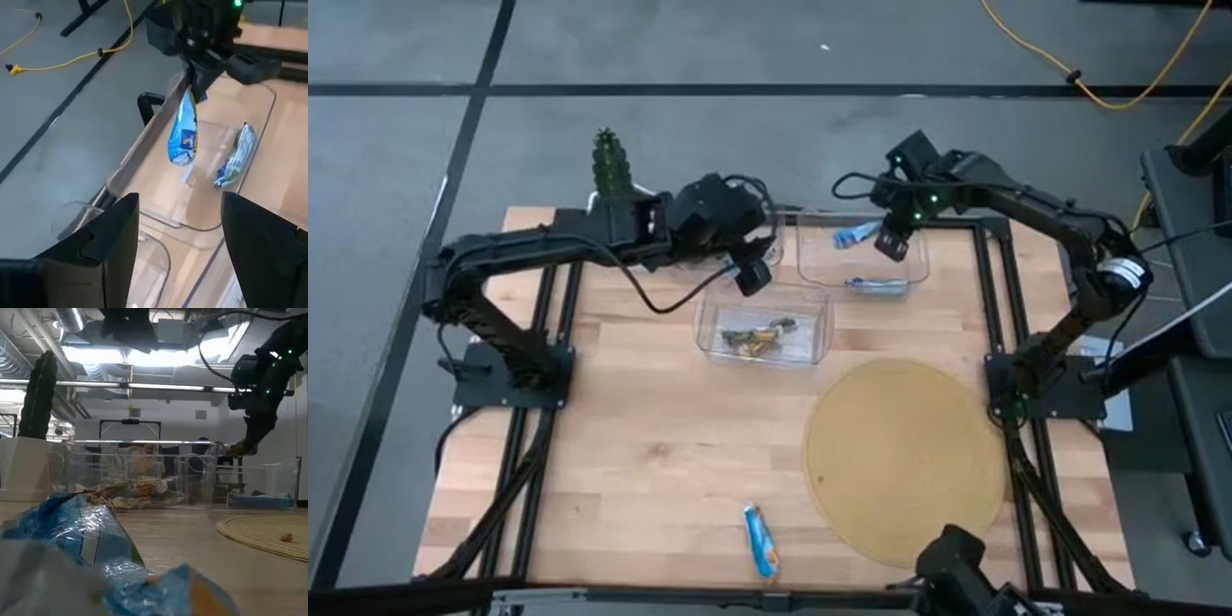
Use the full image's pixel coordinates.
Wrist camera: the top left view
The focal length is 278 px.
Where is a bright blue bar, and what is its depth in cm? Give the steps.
Pixel: (183, 138)
Opposite edges: (178, 165), (190, 91)
Apparent span = √((190 − 178)² + (165 − 91)²) = 75 px
Actual span ≈ 9.9 cm
Depth = focal length × actual span ÷ apparent span = 278 × 9.9 ÷ 75 = 36.7 cm
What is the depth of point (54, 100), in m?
2.063
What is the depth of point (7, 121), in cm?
203.7
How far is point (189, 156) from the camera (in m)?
0.337
